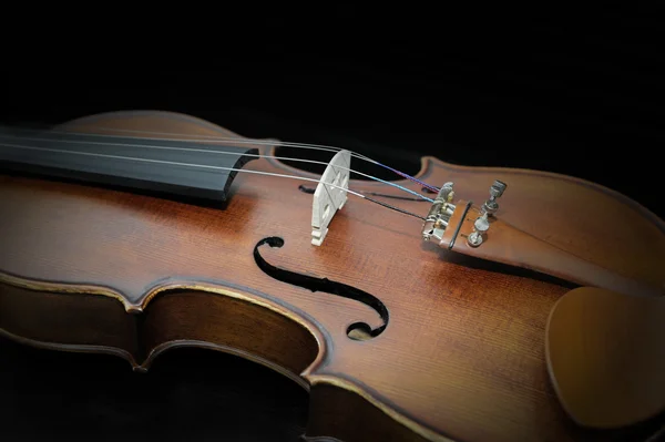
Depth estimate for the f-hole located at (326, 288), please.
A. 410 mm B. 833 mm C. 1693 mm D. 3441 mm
A. 410 mm
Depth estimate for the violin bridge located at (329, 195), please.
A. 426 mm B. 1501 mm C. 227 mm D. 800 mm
A. 426 mm
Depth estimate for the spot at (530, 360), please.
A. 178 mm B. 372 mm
B. 372 mm
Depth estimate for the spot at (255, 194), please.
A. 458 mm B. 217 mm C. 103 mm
A. 458 mm
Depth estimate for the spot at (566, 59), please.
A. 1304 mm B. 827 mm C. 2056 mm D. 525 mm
D. 525 mm
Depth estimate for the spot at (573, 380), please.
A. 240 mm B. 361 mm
B. 361 mm
